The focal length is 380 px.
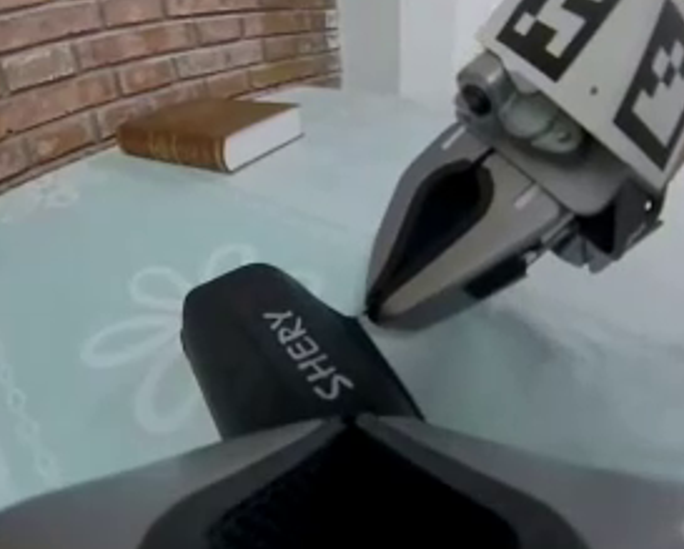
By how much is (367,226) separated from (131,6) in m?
0.582

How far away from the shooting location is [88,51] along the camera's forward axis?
1.546 feet

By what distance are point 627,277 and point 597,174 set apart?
17.8 centimetres

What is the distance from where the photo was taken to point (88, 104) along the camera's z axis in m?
0.510

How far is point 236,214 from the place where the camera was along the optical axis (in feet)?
1.112

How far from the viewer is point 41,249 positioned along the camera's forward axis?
30.1 cm

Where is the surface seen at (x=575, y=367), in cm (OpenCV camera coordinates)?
(13.2, 5.5, 19.5)

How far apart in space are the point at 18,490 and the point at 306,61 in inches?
39.49

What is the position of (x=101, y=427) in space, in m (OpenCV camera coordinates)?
(-0.124, 0.082, 0.171)

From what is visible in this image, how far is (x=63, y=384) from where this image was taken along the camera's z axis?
0.621 ft

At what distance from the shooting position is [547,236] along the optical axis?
5.91 inches

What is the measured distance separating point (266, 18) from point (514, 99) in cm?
80.8

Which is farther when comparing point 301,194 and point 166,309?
point 301,194

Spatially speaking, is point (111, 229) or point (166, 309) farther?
point (111, 229)

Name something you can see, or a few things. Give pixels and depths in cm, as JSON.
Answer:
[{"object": "case", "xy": [279, 347], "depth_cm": 14.3}]

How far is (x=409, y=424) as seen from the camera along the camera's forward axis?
0.103m

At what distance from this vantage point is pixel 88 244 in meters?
0.306

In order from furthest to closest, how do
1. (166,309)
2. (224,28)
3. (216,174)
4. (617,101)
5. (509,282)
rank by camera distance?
(224,28) → (216,174) → (166,309) → (509,282) → (617,101)
